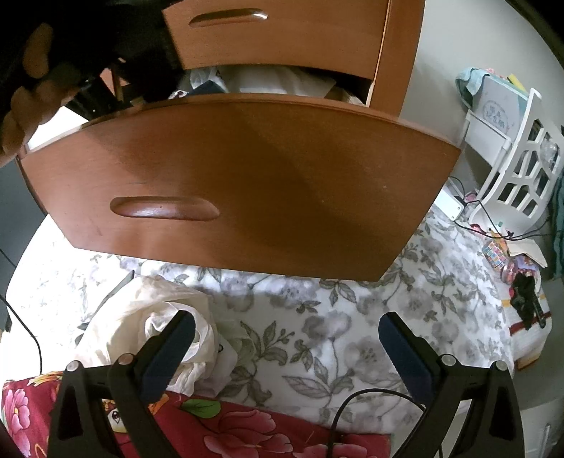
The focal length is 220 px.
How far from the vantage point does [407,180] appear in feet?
0.366

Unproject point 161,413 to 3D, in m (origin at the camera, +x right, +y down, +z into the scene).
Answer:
(-0.088, 0.129, 0.098)

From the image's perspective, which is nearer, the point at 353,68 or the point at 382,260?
the point at 382,260

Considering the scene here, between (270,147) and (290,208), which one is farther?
(290,208)

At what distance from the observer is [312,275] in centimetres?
19.0

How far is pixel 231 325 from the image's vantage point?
0.770 ft

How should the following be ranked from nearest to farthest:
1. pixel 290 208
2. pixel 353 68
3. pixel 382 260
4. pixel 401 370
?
1. pixel 401 370
2. pixel 290 208
3. pixel 382 260
4. pixel 353 68

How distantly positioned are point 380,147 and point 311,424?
253 mm

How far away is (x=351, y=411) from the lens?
17.8 cm

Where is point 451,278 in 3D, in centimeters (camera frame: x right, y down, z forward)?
(34.2, 9.2, 33.8)

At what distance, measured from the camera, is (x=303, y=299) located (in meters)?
0.303

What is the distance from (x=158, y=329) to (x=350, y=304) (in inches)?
10.11

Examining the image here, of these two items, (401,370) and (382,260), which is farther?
(382,260)

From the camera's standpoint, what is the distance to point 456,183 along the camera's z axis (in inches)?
22.33

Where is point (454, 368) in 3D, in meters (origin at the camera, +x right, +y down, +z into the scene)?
(0.063, 0.049, 0.049)

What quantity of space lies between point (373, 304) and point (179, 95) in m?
0.434

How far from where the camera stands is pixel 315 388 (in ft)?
0.714

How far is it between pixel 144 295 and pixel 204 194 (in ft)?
0.360

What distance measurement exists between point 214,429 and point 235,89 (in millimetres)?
402

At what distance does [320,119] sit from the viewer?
0.094 meters

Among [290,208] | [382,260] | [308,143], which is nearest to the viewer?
[308,143]

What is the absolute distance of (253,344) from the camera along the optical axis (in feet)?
0.830

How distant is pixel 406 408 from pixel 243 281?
0.999 feet
